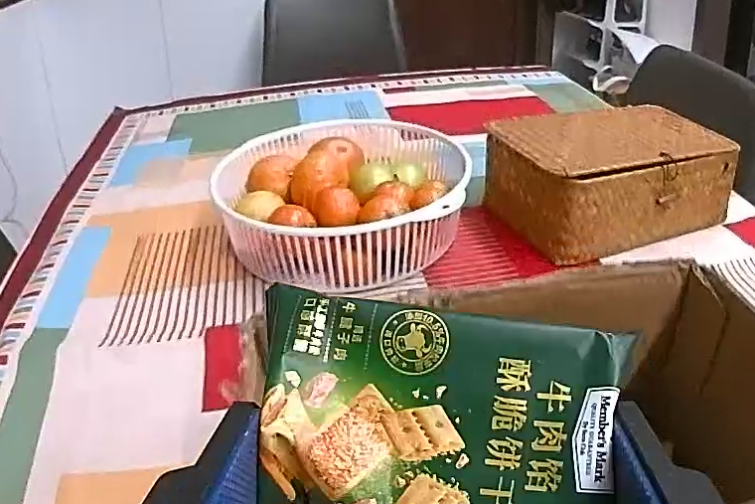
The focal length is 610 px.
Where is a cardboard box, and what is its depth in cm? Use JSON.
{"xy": [712, 377], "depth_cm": 29.9}
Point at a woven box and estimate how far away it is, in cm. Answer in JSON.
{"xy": [590, 184], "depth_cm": 53.3}
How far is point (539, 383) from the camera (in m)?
0.116
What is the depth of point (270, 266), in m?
0.534
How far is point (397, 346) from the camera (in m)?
0.122
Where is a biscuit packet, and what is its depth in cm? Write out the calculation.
Pixel: (408, 421)
Edge pixels: (262, 403), (611, 441)
Size in pixels = sqrt((611 - 262)^2 + (441 - 403)^2) = 351 px
Physical size ≈ 6.9 cm
Depth = focal length * physical size / size in pixels = 610 * 6.9 / 351 = 12.0 cm
